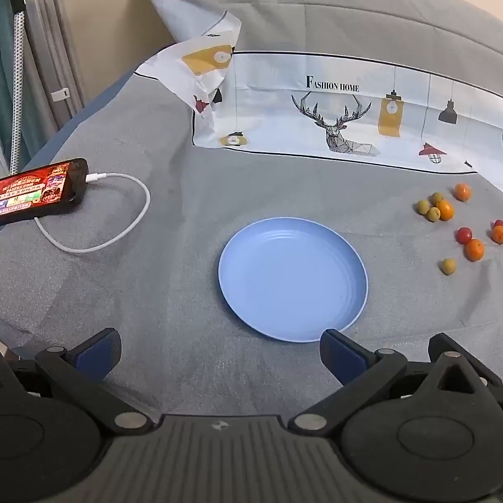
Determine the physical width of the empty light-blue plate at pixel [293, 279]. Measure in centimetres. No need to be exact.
About 19 cm.
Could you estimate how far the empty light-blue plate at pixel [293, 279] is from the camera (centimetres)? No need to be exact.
About 39 cm.
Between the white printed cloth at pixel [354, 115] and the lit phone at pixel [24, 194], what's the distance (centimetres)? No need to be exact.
About 68 cm.
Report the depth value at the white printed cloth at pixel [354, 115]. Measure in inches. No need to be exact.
About 24 in.
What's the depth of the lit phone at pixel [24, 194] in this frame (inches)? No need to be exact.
About 11 in.
